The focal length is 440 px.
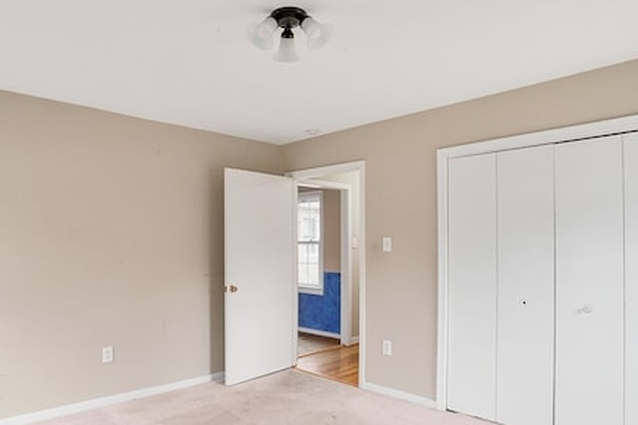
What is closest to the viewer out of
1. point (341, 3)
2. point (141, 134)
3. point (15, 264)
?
point (341, 3)

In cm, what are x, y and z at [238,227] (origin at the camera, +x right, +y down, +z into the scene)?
(-76, 15, 404)

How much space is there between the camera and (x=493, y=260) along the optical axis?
10.9 feet

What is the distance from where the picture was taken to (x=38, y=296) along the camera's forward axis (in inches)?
116

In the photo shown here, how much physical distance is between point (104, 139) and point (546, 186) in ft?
10.6

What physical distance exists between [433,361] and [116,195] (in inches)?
113

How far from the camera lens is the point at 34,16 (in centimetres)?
200

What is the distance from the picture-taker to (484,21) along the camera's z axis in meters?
2.31

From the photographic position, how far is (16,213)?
289cm

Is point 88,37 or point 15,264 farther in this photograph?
point 15,264

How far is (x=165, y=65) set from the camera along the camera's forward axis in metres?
2.62

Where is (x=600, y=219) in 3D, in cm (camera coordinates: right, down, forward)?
(171, 6, 295)

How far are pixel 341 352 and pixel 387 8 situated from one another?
159 inches

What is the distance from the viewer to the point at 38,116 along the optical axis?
305 cm

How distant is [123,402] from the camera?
130 inches

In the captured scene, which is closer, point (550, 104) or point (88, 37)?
point (88, 37)

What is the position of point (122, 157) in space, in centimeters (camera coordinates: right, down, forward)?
(-162, -45, 350)

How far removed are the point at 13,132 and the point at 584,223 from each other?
3.85 meters

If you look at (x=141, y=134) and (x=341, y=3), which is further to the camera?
(x=141, y=134)

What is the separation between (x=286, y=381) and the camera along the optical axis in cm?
404

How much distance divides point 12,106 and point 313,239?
4113mm

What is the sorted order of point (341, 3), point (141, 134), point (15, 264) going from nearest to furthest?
point (341, 3), point (15, 264), point (141, 134)

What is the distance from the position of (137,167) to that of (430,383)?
2962 millimetres
